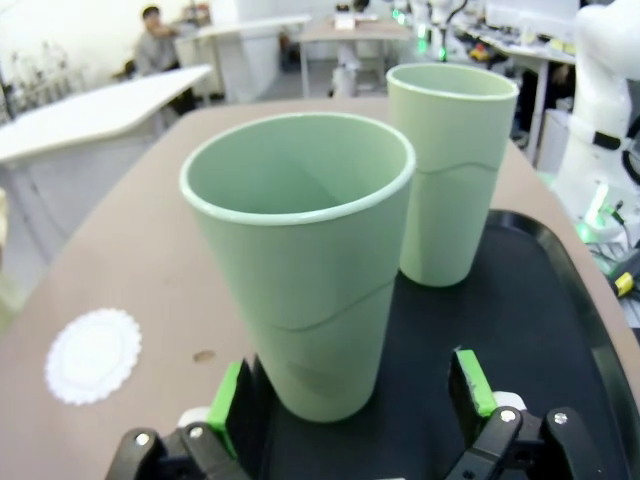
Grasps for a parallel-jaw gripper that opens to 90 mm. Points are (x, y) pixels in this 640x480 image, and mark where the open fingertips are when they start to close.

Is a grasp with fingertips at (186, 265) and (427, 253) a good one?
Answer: Yes

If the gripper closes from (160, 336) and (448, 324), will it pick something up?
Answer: No

